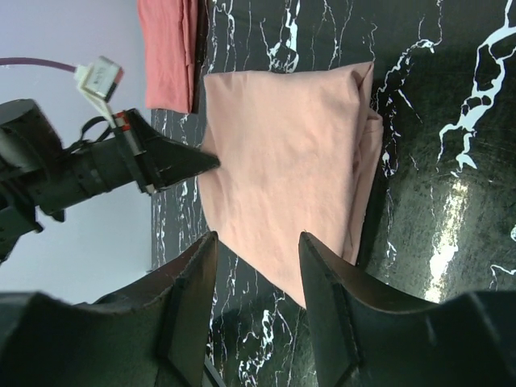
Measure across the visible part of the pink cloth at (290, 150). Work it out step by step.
Physical span ≈ 20.9 cm
Edge pixels: (281, 290), (295, 73)
Apparent span = √((295 − 281)² + (290 − 73)²) = 217 px
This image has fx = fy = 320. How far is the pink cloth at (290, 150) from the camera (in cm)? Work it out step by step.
Distance = focal length × physical span / apparent span = 320 × 20.9 / 217 = 30.8 cm
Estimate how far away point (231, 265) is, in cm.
47.4
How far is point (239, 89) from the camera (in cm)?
34.3
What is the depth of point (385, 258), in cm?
25.1
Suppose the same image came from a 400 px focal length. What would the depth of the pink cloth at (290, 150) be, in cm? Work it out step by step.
Distance = focal length × physical span / apparent span = 400 × 20.9 / 217 = 38.5 cm
